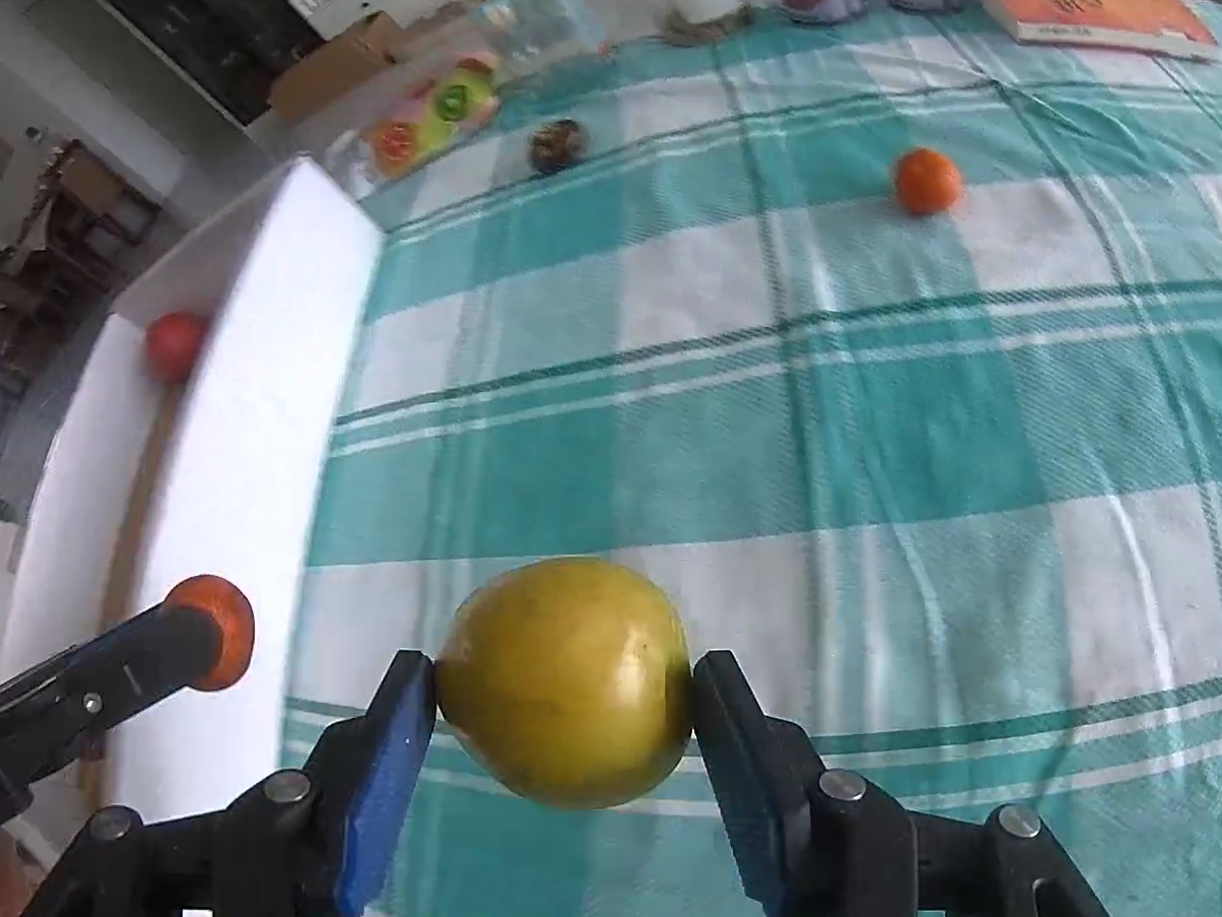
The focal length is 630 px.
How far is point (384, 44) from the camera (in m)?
2.096
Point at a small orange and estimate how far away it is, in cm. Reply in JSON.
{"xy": [926, 180], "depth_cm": 23.0}
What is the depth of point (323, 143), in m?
2.104
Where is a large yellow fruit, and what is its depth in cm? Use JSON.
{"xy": [564, 670], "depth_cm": 10.0}
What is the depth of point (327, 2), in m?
2.041
